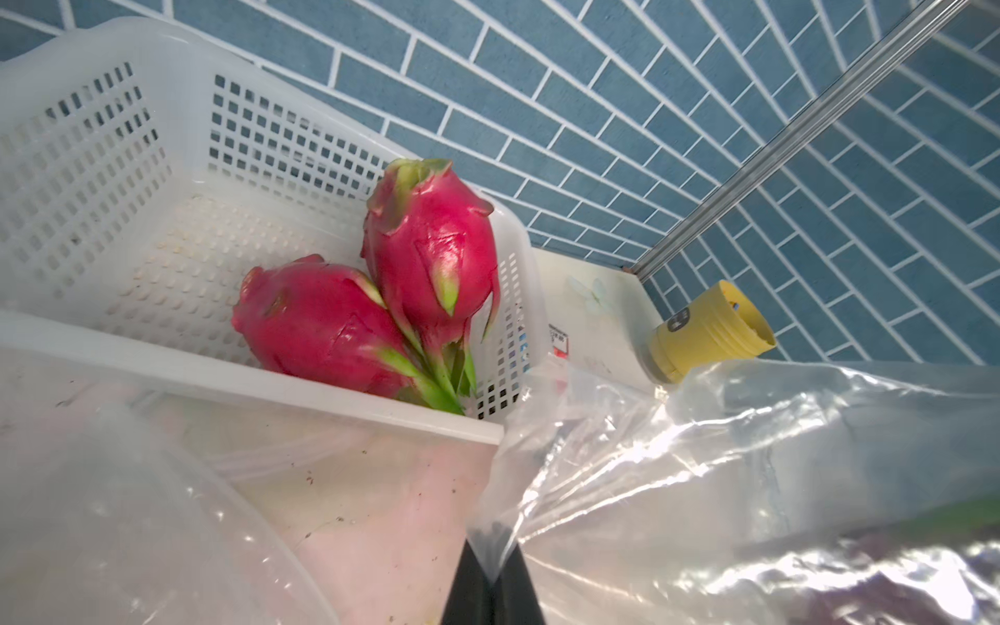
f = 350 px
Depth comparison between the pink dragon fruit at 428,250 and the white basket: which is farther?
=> The white basket
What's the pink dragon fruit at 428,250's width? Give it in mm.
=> 85 millimetres
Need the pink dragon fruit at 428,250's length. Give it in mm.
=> 153 millimetres
